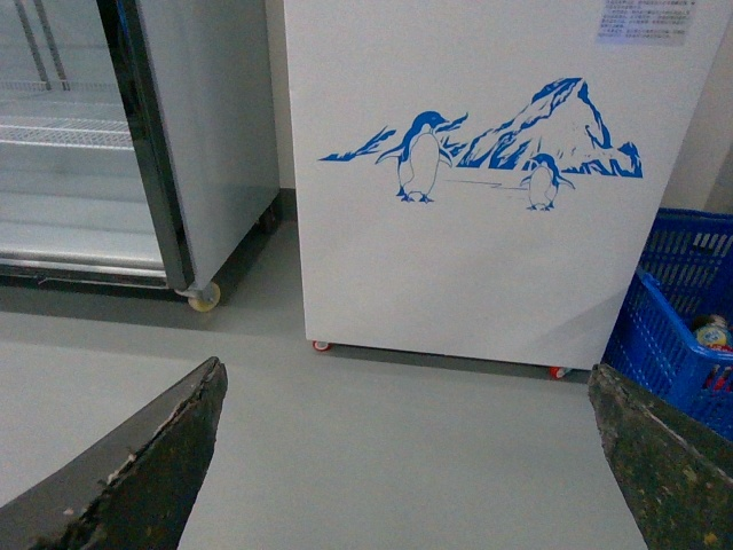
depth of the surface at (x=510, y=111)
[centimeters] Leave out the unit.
58.0
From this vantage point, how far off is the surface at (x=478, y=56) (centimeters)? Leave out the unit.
56.7
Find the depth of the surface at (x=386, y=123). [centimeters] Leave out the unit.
61.0
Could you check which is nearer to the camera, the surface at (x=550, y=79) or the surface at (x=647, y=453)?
surface at (x=647, y=453)
